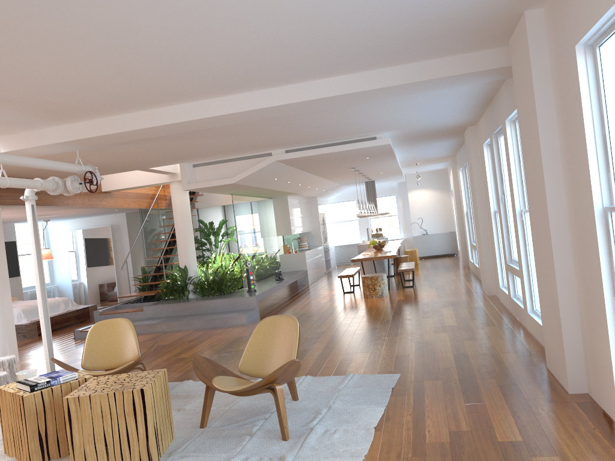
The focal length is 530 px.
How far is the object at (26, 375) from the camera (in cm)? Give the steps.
Edges: (16, 375), (37, 370)
Real size ≈ 16.5 cm
Size in the image = √((37 - 16)² + (375 - 370)²) = 22 px
Distance from the camera = focal length · real size / size in the image = 530 · 16.5 / 22 = 397.5 cm
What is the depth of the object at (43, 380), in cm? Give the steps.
Edges: (17, 388), (76, 373)
Real size ≈ 44.7 cm
Size in the image = √((76 - 17)² + (388 - 373)²) = 61 px
Distance from the camera = focal length · real size / size in the image = 530 · 44.7 / 61 = 388.4 cm
